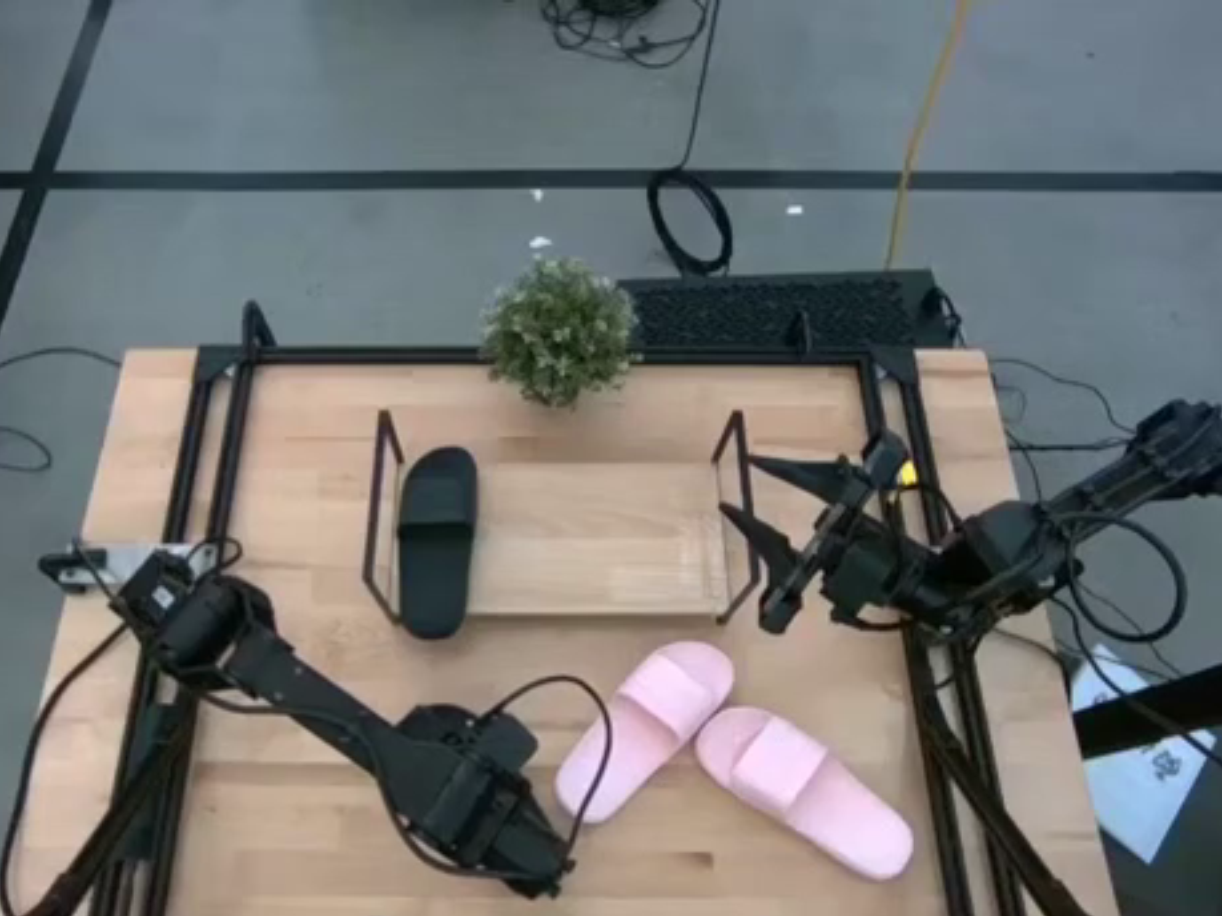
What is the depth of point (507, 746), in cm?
80.6
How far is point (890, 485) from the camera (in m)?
0.62
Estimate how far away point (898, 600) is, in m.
0.65
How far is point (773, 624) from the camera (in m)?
0.67
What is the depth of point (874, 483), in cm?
62.2
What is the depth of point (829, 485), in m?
0.64
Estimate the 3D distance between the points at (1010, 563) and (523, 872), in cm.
44.4
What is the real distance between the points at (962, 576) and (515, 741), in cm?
42.4
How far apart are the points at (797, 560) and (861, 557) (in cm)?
8.3
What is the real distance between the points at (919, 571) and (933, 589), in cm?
1.7
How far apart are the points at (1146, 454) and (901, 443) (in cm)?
24.9
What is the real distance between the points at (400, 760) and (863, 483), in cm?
40.9
